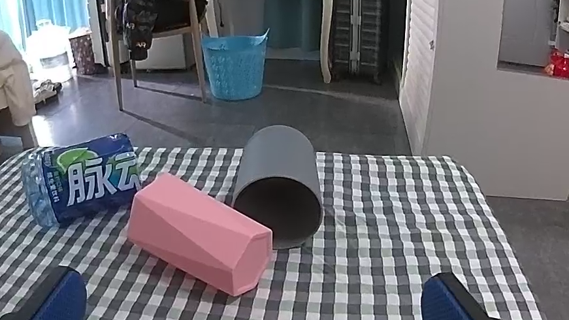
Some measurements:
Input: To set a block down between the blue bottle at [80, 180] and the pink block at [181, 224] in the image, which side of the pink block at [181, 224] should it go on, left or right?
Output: left
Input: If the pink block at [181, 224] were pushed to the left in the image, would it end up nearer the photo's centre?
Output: no
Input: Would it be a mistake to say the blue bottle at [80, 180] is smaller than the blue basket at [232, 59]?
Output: no
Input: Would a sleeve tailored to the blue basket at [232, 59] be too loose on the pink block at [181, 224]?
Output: yes
